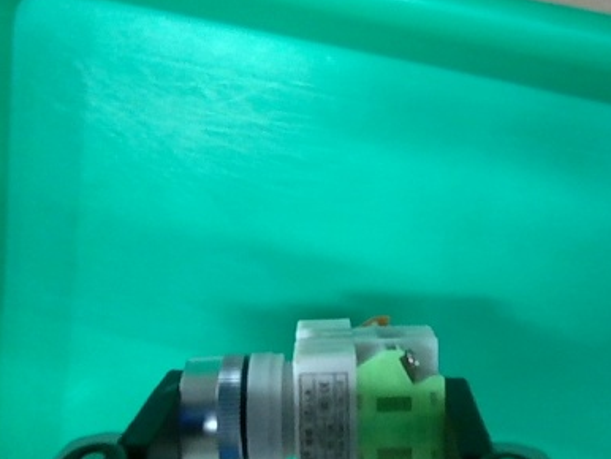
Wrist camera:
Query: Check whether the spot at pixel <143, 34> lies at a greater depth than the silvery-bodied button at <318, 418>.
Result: Yes
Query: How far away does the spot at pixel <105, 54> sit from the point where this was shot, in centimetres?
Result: It's about 18.4 centimetres away.
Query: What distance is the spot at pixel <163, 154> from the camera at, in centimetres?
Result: 19.0 centimetres.
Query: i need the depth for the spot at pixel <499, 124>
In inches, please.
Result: It's about 6.5 inches away.
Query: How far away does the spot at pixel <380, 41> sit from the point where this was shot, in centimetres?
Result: It's roughly 16.1 centimetres from the lens.
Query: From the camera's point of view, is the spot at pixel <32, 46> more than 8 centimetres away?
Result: Yes
